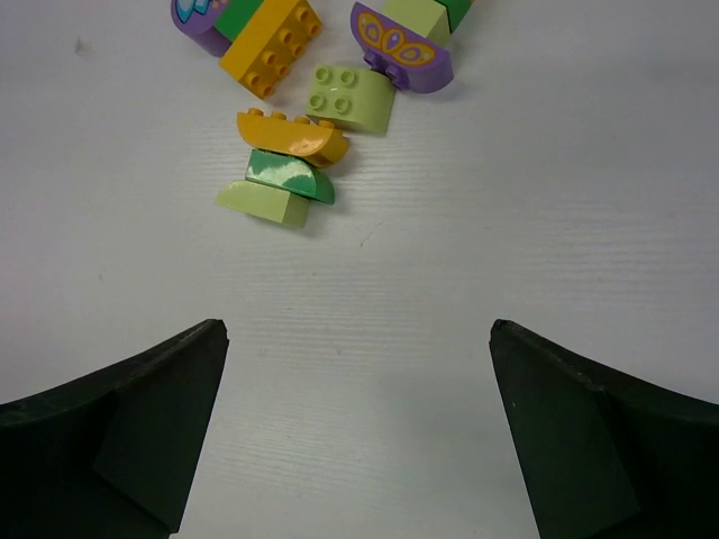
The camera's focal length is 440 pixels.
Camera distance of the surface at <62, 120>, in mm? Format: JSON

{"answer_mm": 341}

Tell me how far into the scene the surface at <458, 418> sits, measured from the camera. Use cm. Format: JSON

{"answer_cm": 25.6}

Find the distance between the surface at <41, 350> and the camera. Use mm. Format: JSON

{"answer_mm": 345}

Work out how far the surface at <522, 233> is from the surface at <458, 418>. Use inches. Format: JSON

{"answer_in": 4.4}

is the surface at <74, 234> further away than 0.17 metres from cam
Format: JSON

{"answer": true}

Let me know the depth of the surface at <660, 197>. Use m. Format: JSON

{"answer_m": 0.228}

